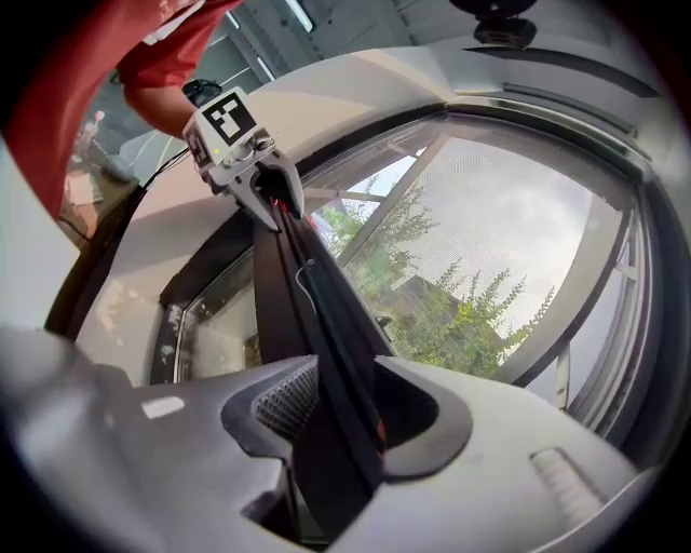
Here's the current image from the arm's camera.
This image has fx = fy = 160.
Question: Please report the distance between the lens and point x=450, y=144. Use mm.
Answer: 475 mm

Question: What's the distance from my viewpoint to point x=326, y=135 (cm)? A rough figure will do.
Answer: 39 cm

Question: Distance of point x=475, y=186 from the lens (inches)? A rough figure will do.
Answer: 16 in

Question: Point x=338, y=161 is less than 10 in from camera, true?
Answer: no

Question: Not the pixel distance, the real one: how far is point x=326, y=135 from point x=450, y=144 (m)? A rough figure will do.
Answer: 0.49 m

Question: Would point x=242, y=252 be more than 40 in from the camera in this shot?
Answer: no

